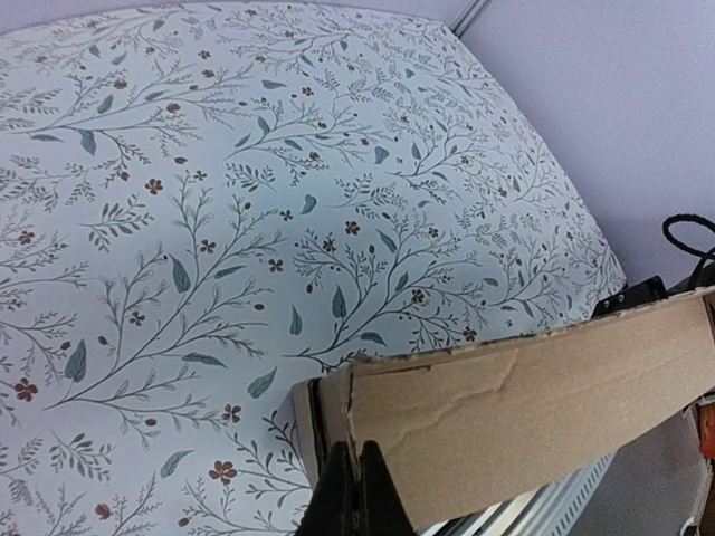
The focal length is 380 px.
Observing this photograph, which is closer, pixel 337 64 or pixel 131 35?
pixel 131 35

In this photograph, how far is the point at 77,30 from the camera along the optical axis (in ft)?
1.112

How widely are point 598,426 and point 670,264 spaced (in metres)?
0.692

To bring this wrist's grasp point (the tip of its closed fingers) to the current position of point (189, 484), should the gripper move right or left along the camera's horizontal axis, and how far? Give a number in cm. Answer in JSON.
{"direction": "left", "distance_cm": 11.9}

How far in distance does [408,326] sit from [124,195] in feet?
0.959

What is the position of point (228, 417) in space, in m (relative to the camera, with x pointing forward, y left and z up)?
(0.261, 0.095, -0.117)

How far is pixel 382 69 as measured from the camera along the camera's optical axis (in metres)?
0.544

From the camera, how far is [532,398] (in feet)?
0.432

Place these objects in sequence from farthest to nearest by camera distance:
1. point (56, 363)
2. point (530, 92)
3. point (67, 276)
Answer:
point (530, 92) → point (67, 276) → point (56, 363)

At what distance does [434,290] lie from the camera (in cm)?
39.7

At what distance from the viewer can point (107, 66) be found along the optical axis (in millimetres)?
339

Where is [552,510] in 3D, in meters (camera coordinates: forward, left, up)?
(0.335, -0.230, -0.288)

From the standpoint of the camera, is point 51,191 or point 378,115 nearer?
point 51,191

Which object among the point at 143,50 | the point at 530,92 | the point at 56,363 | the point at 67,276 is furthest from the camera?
the point at 530,92

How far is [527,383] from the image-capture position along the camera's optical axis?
5.23 inches

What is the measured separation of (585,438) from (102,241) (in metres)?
0.352

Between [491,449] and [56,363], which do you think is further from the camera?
[56,363]

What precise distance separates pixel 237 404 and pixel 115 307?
0.122m

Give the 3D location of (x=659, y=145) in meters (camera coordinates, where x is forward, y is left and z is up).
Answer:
(0.541, -0.582, 0.222)

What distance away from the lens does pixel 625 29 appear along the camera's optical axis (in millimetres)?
510

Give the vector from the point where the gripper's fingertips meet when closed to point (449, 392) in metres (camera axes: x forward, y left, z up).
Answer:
(0.033, -0.033, 0.007)

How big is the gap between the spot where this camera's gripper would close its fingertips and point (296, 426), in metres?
0.207

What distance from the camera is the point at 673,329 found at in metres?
0.159

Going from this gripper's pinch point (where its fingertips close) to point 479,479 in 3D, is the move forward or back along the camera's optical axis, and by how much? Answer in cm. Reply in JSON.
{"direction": "forward", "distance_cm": 2.4}

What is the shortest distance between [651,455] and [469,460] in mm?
633

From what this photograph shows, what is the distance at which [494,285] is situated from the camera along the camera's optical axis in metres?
0.441

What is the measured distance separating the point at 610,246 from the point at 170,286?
798 millimetres
